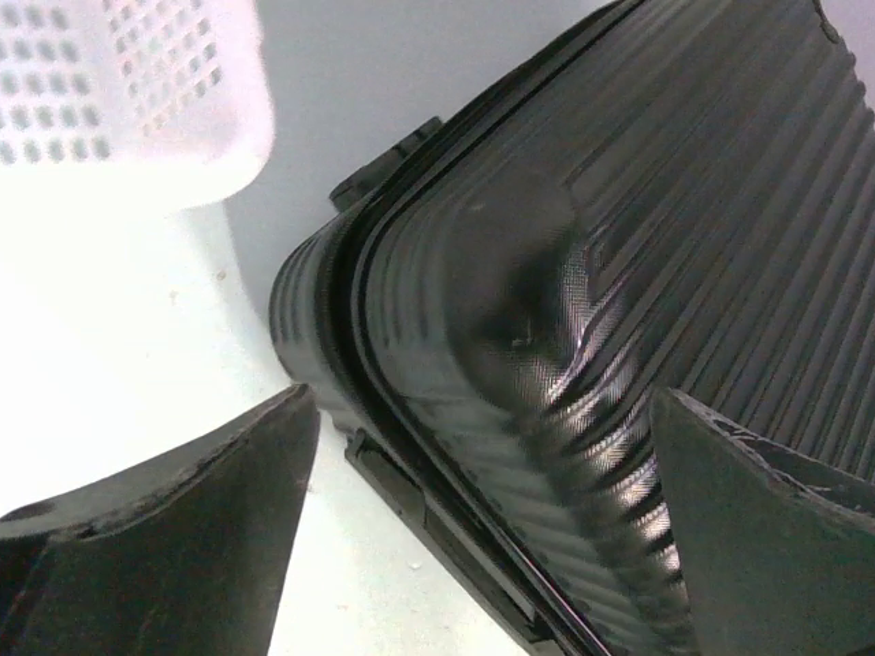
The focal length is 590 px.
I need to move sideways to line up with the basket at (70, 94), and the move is 20.6 cm to the left.
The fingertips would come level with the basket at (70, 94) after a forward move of 19.4 cm.
